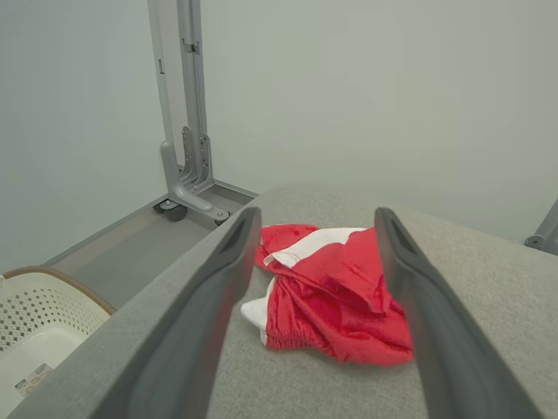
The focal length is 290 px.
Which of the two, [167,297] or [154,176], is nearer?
[167,297]

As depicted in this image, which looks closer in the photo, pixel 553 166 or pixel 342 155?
pixel 553 166

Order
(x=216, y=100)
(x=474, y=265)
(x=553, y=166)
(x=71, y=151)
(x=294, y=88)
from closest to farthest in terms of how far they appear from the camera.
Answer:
(x=474, y=265), (x=553, y=166), (x=71, y=151), (x=294, y=88), (x=216, y=100)

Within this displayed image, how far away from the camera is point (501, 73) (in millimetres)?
497

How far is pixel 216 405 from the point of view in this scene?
0.209m

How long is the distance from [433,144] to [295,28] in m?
0.436

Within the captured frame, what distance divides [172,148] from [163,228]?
0.270 metres

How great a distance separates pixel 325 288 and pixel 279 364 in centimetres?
7.0

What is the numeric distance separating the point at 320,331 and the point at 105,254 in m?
0.822

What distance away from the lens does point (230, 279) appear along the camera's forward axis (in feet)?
0.261

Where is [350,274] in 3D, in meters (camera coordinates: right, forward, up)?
(0.054, 0.207, -0.048)

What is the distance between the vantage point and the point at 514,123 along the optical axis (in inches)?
20.60

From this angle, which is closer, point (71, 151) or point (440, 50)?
point (440, 50)

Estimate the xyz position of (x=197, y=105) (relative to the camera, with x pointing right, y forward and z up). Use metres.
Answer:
(-0.248, 0.888, 0.325)

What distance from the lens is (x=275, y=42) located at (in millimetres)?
706

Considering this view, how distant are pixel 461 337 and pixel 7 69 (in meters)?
0.734

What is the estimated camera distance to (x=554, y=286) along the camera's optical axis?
0.971ft

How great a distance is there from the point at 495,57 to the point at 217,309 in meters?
0.688

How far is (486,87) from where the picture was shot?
52.2 cm

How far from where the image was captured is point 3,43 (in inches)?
19.31

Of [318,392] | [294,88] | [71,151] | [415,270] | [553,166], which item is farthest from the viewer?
[294,88]

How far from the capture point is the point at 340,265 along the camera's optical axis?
0.216 metres

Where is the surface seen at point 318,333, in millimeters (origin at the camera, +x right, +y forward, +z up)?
(32, 222, -97)
